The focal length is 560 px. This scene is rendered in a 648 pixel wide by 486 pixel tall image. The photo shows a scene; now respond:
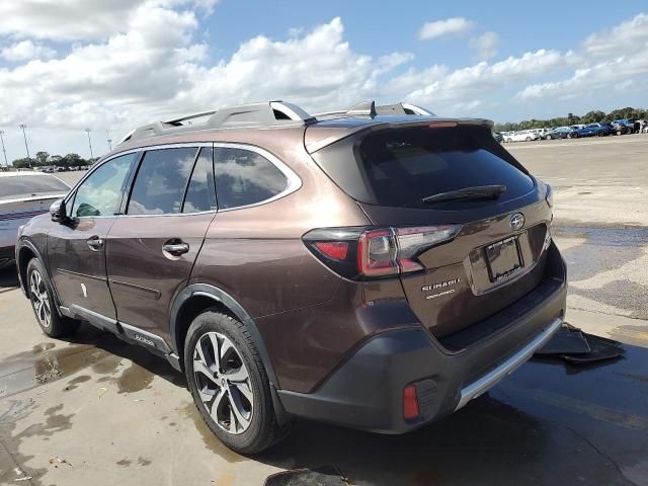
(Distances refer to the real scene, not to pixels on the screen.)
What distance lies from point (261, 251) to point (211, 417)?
3.83ft

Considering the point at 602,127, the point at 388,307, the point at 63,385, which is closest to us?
the point at 388,307

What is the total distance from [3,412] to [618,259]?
6401mm

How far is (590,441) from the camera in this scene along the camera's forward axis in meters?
3.05

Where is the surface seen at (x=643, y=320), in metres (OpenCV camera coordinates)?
(2.67, 0.65, 4.71)

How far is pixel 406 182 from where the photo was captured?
8.94ft

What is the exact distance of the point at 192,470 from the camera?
311cm

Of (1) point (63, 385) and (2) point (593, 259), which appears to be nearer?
(1) point (63, 385)

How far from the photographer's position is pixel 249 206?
2982mm

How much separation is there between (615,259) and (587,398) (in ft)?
12.1

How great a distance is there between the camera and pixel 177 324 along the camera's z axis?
3.38 metres

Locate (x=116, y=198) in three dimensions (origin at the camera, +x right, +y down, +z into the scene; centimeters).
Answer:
(-152, -32, 414)

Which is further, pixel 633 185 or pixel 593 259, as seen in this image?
pixel 633 185

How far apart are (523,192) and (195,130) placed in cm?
205

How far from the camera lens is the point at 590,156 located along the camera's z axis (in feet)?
85.3

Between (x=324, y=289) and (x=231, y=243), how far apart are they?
689 millimetres

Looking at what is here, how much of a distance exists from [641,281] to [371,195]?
4.35m

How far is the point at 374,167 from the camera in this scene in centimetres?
271

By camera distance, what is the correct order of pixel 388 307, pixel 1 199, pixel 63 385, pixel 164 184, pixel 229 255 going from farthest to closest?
1. pixel 1 199
2. pixel 63 385
3. pixel 164 184
4. pixel 229 255
5. pixel 388 307

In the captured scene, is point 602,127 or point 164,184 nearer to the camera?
point 164,184

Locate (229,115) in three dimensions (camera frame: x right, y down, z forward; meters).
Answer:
(-0.58, -0.78, 3.46)

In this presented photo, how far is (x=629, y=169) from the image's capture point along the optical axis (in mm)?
17578

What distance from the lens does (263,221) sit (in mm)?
2836
